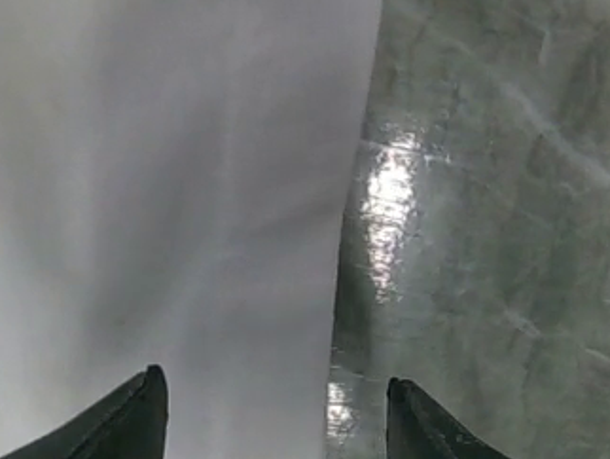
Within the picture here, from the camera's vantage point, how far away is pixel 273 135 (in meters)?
0.151

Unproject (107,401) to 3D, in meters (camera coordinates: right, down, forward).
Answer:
(-0.034, 0.029, 0.123)

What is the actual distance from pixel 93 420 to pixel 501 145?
98 mm

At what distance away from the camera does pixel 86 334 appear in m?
0.159

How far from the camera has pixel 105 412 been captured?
11.5 centimetres

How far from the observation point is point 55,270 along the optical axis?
15.5cm

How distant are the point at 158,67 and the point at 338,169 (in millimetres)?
41

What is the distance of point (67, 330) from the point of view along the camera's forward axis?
159mm

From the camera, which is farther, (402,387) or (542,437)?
(542,437)

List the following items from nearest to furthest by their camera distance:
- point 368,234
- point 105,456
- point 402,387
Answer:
1. point 105,456
2. point 402,387
3. point 368,234

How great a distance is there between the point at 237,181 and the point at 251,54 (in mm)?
25

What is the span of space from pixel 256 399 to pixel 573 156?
8.7 cm

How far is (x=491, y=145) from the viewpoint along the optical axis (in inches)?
6.15

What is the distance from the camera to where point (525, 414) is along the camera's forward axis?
0.176m

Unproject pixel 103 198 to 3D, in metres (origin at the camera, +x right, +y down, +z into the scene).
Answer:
(-0.041, -0.006, 0.152)

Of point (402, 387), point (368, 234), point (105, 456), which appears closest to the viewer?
point (105, 456)

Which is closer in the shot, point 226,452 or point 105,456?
point 105,456

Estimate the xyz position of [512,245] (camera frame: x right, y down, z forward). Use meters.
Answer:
(0.045, 0.004, 0.163)

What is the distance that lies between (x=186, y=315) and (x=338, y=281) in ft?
0.111

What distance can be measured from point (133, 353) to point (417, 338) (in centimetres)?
6.4

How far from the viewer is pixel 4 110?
0.145 m

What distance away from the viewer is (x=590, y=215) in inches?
6.41
